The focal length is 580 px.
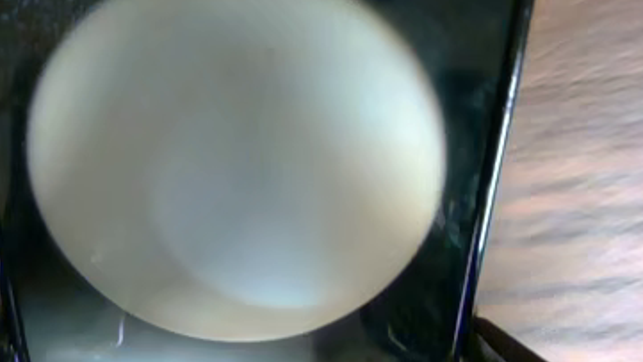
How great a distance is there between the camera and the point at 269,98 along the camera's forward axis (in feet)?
0.25

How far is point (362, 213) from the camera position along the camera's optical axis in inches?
3.39

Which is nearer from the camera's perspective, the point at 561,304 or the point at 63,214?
the point at 63,214

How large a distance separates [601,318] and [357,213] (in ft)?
0.16

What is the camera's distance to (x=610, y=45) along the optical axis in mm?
83

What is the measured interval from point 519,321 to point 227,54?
0.07 m

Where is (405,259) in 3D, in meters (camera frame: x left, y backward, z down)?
(-0.012, -0.090, 0.012)

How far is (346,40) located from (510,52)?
22 mm

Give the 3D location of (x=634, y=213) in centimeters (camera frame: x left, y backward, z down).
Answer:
(-4.7, -9.5, 0.5)

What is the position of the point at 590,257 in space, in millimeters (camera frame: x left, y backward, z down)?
(-42, -98, 12)

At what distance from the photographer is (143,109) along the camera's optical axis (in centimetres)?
7.5

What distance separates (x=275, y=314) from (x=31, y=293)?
0.04m

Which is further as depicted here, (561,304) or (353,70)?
(561,304)

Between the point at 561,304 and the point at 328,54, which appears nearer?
the point at 328,54

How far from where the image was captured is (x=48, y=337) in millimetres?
89

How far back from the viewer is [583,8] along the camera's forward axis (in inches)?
3.17

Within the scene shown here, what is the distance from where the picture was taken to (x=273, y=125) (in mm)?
79

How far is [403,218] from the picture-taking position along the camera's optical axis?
0.287 ft

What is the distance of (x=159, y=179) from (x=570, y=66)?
5.9cm

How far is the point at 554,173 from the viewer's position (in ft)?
0.30
